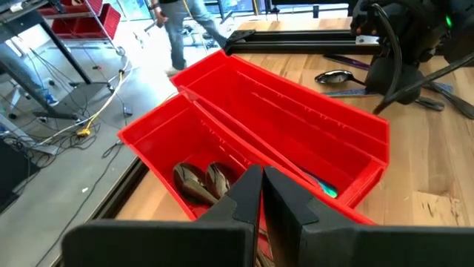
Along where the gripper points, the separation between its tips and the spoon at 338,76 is 13.7 in.
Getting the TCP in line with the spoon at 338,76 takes 6.6 in to the right and 0.3 in up.
